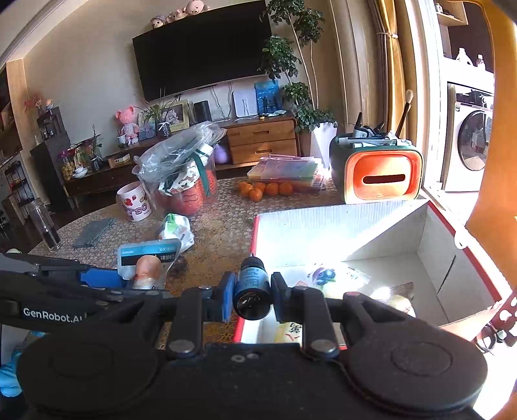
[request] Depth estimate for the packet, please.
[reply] about 0.196 m
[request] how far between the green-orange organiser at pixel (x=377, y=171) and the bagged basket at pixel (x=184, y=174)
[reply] about 0.443 m
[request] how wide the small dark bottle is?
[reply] about 0.019 m
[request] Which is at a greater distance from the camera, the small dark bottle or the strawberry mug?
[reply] the strawberry mug
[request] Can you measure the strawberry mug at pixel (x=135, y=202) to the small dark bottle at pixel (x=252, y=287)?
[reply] about 0.605 m
